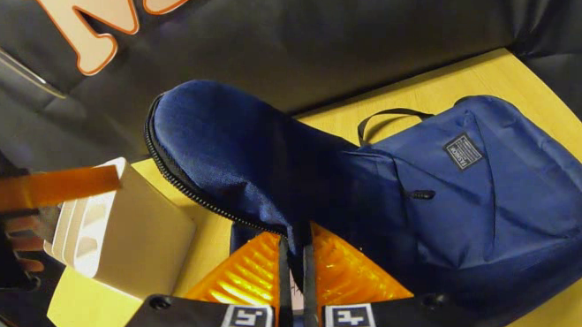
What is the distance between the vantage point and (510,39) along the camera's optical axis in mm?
357

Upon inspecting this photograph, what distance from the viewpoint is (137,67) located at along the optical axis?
1.529 feet

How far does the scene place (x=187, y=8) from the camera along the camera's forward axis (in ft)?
1.170

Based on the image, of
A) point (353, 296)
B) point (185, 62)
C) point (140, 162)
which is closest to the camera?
point (353, 296)

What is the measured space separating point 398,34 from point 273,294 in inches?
17.06

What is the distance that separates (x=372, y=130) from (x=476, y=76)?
0.211 metres

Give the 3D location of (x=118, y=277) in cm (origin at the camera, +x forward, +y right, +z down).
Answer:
(32.5, -24.4, 20.3)

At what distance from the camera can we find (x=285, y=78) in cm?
46.4

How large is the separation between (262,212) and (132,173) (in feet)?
1.236

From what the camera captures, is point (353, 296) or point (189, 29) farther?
point (189, 29)

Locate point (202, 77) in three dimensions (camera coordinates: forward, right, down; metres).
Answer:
(0.470, -0.161, -0.169)

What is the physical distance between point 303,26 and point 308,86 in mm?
127

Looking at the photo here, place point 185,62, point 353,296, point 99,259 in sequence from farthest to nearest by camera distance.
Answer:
point 185,62
point 99,259
point 353,296

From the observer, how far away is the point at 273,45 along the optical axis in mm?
409

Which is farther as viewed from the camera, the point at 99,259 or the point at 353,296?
the point at 99,259

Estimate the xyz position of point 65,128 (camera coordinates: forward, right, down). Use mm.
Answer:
(591, -614, -67)

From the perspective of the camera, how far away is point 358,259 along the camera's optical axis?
0.115 m

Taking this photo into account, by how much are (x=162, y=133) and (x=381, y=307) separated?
0.117 meters

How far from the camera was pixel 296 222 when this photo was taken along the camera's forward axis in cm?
13.5

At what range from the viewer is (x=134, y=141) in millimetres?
675

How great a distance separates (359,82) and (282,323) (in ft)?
1.517

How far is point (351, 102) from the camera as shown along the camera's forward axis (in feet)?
1.641
